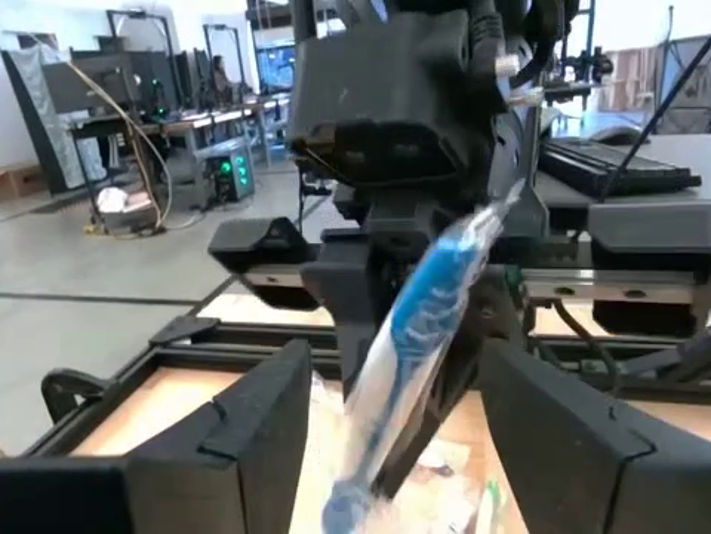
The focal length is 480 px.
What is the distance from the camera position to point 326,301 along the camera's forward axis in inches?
6.74

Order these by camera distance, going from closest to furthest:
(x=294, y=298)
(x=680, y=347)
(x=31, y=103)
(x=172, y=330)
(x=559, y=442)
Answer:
(x=559, y=442)
(x=294, y=298)
(x=680, y=347)
(x=172, y=330)
(x=31, y=103)

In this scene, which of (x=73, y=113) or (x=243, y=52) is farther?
(x=243, y=52)

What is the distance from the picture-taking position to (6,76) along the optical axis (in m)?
5.149

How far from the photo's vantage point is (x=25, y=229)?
4.612m

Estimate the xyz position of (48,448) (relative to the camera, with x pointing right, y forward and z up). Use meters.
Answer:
(-0.257, 0.391, -0.152)

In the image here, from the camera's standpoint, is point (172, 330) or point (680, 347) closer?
point (680, 347)

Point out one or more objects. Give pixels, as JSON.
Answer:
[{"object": "clear wrapper", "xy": [425, 321]}]

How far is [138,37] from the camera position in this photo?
15.846 ft

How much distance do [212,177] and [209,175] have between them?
0.033 m

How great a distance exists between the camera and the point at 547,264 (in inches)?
6.08

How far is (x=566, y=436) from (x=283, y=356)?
5.2cm

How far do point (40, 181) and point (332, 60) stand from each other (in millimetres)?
6570

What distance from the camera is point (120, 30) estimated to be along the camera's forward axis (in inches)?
187.06

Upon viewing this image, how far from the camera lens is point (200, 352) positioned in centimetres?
51.1

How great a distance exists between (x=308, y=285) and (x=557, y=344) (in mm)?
357

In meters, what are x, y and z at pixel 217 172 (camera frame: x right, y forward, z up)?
(-1.355, 4.671, 0.919)

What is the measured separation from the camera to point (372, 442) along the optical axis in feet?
0.450
